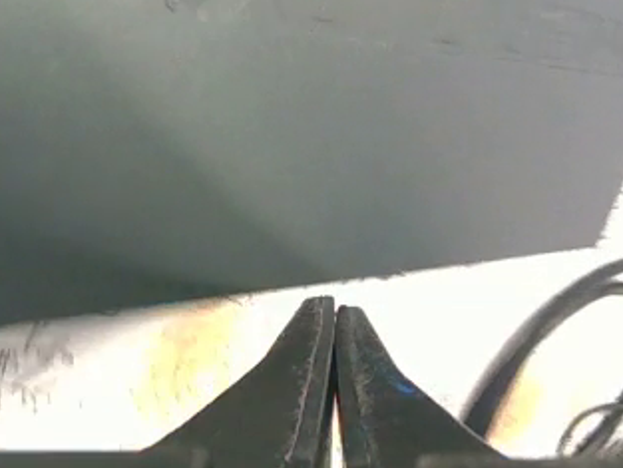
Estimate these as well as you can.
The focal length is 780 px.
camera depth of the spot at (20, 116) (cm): 8.9
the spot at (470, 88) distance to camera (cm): 13.4
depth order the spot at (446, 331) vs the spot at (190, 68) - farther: spot at (446, 331)
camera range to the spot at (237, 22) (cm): 10.0
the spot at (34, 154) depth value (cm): 9.2
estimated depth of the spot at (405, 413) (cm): 9.0
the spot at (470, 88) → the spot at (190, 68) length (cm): 5.6
